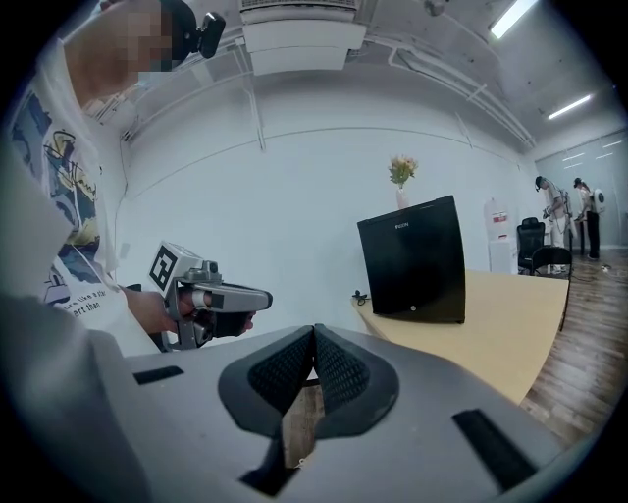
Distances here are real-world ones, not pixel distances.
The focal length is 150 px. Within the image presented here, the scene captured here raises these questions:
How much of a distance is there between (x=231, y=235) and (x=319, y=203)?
0.696 meters

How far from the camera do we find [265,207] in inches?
40.59

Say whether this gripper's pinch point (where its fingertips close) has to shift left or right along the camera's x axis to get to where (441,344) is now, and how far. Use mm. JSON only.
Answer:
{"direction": "right", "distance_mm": 433}

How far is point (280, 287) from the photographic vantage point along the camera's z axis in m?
1.027

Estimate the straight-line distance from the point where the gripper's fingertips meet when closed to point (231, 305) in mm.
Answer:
113

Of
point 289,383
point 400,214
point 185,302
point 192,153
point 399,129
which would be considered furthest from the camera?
point 399,129

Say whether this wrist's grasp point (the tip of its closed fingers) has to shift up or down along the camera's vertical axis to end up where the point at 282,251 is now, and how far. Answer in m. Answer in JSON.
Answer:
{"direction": "up", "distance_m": 0.058}

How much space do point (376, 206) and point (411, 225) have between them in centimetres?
64.5

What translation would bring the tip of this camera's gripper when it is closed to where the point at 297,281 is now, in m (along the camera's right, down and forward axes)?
(-0.113, 0.152, 0.930)

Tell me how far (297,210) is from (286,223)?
0.127m

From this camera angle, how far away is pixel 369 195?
42.44 inches

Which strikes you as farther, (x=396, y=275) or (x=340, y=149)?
(x=340, y=149)

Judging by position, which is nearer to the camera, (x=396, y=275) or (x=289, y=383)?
(x=289, y=383)

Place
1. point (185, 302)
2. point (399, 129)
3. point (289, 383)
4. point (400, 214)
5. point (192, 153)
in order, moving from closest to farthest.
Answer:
point (289, 383), point (185, 302), point (400, 214), point (192, 153), point (399, 129)

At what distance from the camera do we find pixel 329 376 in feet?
0.261

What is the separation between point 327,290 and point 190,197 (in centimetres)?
134.5

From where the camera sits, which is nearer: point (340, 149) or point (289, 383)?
point (289, 383)

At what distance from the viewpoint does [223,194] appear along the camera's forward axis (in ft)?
3.302

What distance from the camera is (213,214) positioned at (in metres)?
1.001

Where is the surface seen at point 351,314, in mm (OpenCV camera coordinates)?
(281, 472, 1058)

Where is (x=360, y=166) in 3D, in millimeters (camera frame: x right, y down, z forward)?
(373, -702, 1077)

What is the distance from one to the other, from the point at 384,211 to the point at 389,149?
0.615 metres

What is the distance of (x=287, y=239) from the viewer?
3.406ft

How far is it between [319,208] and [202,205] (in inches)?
36.93

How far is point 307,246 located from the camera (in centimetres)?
104.6

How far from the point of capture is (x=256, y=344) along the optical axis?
0.241ft

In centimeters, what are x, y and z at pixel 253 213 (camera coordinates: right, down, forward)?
(-44.9, -28.7, 102.4)
